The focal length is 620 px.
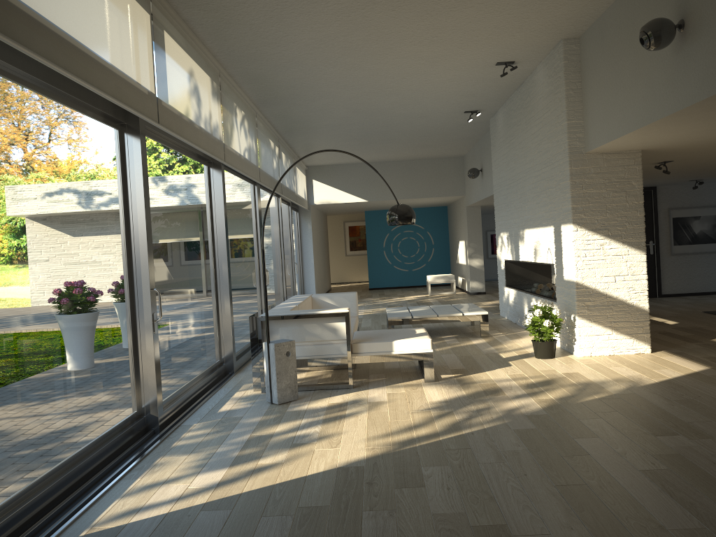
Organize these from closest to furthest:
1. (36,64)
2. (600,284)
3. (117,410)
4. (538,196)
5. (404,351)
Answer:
(36,64), (117,410), (404,351), (600,284), (538,196)

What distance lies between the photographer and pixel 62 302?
130 inches

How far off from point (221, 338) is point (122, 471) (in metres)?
2.65

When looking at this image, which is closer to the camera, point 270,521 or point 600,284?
point 270,521

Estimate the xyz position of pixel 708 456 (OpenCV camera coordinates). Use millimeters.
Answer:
(1791, 1004, 3168)

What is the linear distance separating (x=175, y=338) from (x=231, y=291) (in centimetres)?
139

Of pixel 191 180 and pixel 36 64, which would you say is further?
pixel 191 180

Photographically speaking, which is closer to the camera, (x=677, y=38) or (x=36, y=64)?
(x=36, y=64)

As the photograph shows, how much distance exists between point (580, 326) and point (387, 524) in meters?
3.94

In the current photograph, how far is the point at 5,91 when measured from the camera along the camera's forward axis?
9.47 ft

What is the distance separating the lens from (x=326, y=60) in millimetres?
6157

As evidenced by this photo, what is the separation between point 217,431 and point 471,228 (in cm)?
1026

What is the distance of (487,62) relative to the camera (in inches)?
258

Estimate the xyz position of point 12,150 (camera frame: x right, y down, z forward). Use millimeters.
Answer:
(-1625, -516, 2915)

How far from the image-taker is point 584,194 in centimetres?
594

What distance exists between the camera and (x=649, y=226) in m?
10.9

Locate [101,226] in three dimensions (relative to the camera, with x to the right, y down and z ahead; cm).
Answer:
(-158, -21, 382)

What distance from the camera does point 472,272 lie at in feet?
44.8

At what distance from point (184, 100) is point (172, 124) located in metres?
0.44

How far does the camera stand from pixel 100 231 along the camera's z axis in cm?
381

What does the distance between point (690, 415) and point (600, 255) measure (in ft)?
7.59

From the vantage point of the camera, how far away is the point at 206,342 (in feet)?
18.6

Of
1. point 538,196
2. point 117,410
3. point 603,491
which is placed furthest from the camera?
point 538,196
